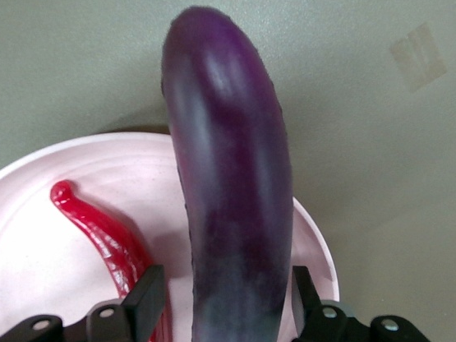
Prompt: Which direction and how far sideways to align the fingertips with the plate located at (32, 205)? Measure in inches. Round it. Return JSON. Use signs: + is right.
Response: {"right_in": -4}

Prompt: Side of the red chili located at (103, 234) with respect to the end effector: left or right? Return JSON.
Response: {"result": "left"}

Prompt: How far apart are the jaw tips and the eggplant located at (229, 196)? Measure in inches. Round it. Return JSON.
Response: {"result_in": 3}

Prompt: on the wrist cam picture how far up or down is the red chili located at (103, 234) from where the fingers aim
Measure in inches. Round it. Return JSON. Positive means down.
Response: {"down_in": -1}

